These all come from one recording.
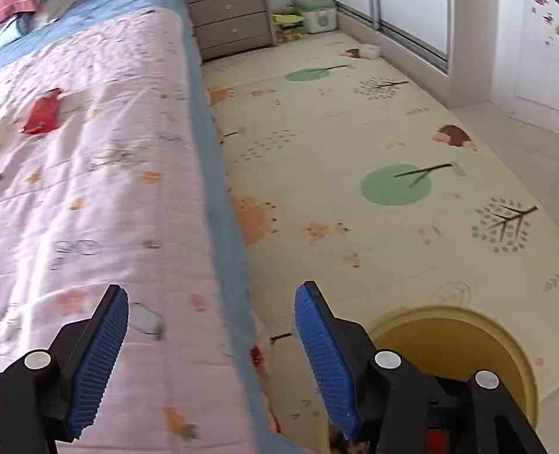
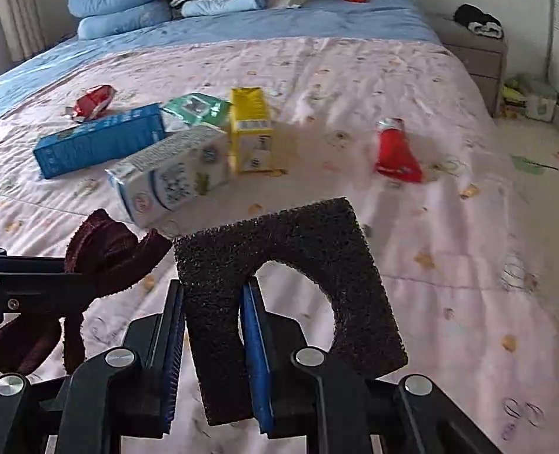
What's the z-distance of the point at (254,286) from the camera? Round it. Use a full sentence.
The point at (254,286) has a depth from the camera of 0.12 m.
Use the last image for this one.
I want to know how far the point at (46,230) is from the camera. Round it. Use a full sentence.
The point at (46,230) appears at a camera distance of 0.31 m.
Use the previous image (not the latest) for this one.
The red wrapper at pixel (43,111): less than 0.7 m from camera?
yes
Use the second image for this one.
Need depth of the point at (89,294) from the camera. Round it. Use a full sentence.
The camera depth at the point at (89,294) is 0.15 m.
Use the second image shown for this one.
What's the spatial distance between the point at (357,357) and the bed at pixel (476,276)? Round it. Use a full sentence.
The actual distance between the point at (357,357) and the bed at pixel (476,276) is close to 0.19 m.
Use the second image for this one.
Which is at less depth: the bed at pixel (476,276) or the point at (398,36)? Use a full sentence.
Comparing the bed at pixel (476,276) and the point at (398,36), the smaller distance from the camera belongs to the bed at pixel (476,276).
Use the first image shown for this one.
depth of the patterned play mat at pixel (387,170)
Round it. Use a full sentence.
By my estimate, the patterned play mat at pixel (387,170) is 1.01 m from the camera.
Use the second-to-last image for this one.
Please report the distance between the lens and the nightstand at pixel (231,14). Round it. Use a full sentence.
From where the picture was taken, the nightstand at pixel (231,14) is about 1.58 m away.
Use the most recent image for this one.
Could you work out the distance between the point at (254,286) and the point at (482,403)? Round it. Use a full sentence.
The point at (254,286) and the point at (482,403) are 0.17 m apart.
